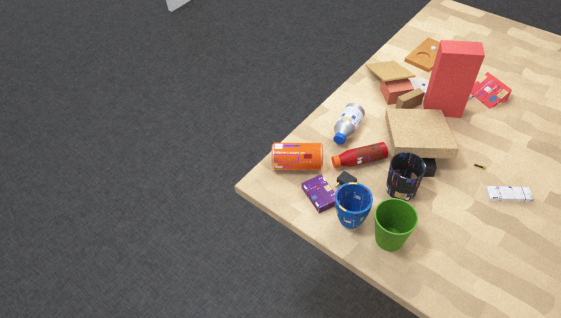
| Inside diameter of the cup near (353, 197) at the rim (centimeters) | 7 |
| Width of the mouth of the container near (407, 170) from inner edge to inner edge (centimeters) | 7 |
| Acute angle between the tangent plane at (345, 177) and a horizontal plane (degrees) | 1 |
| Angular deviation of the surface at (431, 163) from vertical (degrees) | 90 |
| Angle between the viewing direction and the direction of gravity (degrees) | 40 |
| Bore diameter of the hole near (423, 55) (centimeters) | 4 |
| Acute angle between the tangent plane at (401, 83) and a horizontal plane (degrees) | 0 |
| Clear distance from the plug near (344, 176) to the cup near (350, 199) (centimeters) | 4 |
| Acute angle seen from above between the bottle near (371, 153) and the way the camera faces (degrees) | 78 |
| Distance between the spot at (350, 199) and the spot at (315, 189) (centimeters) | 9 |
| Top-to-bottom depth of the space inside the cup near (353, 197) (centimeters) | 8 |
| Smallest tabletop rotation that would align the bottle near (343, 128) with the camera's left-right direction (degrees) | 63 |
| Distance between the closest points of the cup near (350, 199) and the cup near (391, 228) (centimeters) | 1 |
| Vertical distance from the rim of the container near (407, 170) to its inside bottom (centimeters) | 8 |
